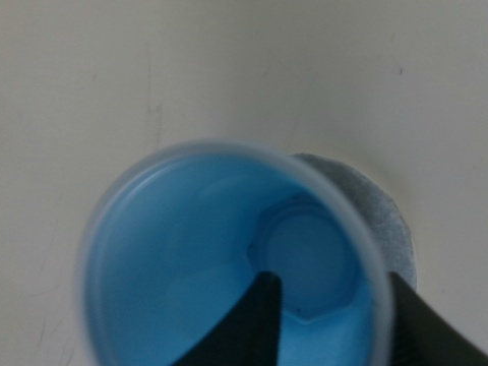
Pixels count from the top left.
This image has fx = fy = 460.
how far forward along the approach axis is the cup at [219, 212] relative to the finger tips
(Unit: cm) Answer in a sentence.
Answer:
Only counting the approach direction, the cup at [219, 212] is forward of the fingertip plane by 4.6 cm.
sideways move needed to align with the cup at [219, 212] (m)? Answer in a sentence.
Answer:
I need to move sideways to line up with the cup at [219, 212], and the move is 0.036 m to the left.
